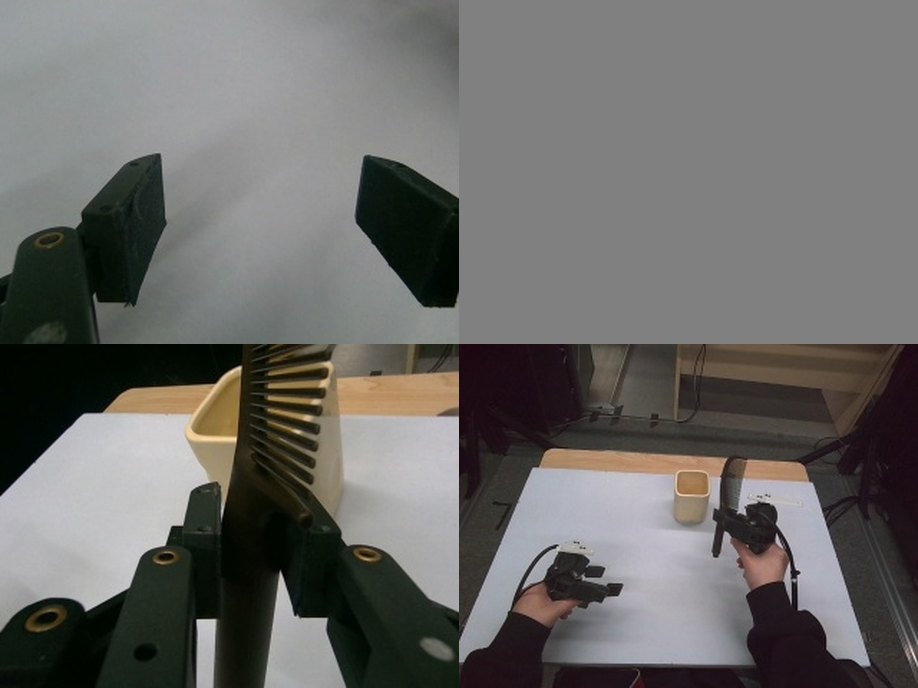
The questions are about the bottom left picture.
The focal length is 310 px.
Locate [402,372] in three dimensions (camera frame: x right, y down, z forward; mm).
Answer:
(760, -634, 1368)

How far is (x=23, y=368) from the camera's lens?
0.940 metres

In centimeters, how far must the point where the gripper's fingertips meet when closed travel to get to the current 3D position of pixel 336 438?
13.0

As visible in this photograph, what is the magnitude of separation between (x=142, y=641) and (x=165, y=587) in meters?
0.015

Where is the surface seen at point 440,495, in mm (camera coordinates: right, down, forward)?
(160, -16, 235)

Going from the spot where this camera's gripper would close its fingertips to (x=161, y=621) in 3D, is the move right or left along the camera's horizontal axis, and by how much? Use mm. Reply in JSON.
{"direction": "left", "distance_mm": 20}

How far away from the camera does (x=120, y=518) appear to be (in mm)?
340

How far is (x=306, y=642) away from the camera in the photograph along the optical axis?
203 millimetres

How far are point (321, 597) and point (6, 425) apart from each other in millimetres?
1115

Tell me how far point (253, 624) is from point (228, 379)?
183mm

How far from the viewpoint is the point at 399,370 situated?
4.533 ft

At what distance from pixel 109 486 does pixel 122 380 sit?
1.115 metres

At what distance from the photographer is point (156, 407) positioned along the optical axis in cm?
51.2

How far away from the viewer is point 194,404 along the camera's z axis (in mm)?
478

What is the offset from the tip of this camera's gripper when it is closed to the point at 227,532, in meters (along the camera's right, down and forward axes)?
(-0.008, -0.001, -0.018)

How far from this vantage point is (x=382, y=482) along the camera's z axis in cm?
26.0

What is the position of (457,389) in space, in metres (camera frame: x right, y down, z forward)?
(0.238, -0.132, 0.324)

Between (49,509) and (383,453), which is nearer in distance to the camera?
(383,453)

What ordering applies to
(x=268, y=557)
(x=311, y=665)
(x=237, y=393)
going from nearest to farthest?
(x=268, y=557) < (x=311, y=665) < (x=237, y=393)

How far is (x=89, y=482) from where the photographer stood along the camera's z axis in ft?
1.323

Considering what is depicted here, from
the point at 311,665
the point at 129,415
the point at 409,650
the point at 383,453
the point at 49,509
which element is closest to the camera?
the point at 409,650

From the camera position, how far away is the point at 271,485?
0.085 meters

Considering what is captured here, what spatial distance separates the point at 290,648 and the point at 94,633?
0.537ft

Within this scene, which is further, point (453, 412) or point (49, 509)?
point (49, 509)

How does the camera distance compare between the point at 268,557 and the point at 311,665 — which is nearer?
the point at 268,557

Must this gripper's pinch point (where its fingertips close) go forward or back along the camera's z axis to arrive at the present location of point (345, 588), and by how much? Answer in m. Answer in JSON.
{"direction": "back", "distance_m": 0.042}
